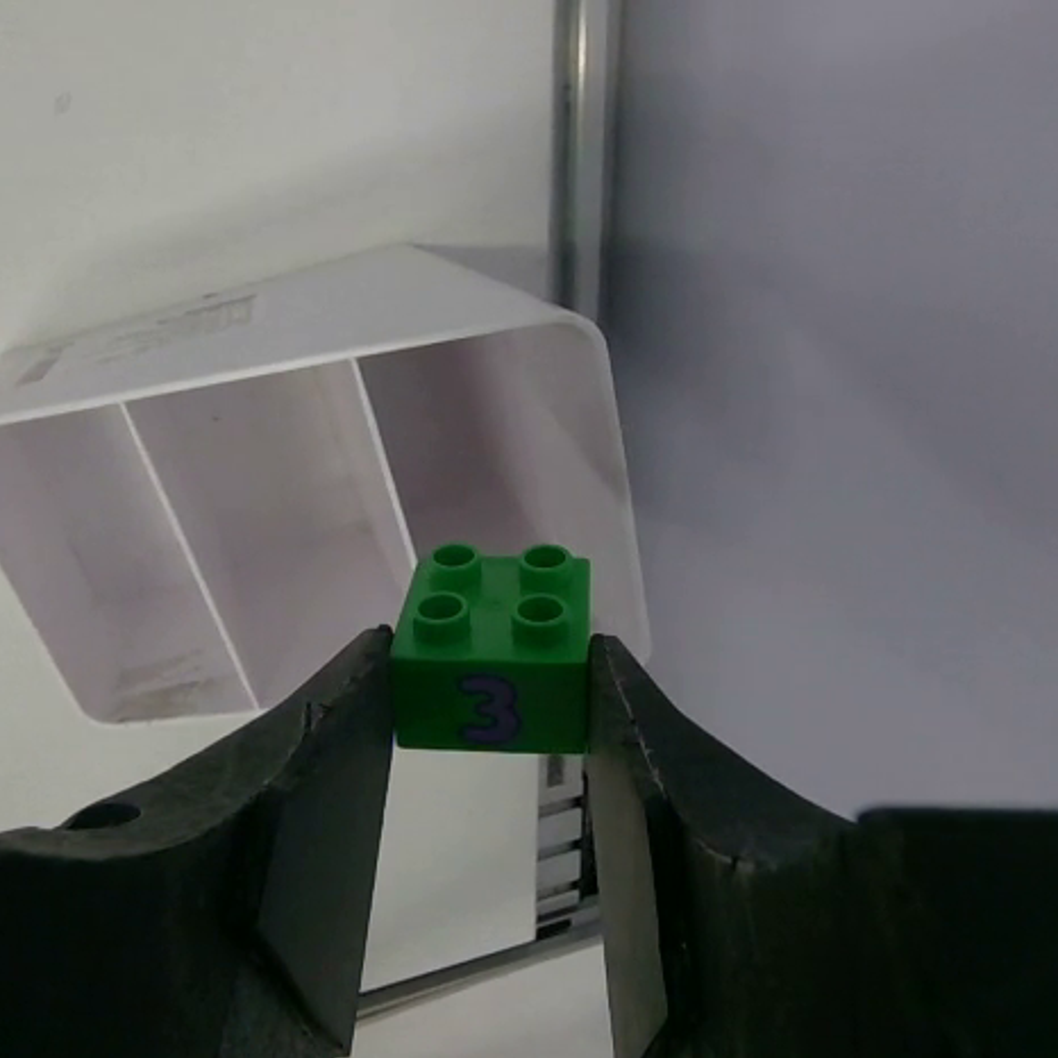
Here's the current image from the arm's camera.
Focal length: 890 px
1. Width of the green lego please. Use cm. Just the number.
2.9
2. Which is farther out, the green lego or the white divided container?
white divided container
